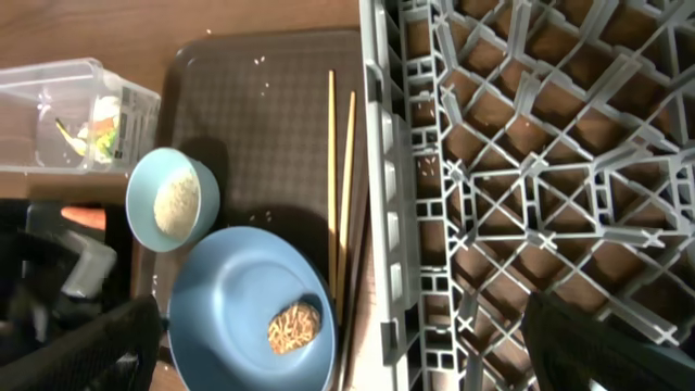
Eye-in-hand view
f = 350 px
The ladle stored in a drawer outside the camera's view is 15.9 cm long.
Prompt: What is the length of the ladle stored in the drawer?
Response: The ladle is 15.9 cm long.

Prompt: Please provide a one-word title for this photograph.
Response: Tableware

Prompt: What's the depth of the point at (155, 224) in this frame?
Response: 44.5 cm

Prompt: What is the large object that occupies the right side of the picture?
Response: A grey plastic lattice crate

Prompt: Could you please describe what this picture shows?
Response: A brown tray holding blue bowls and a pair of wooden chopsticks lies beside a grey plastic crate, with a clear plastic container at the upper left.

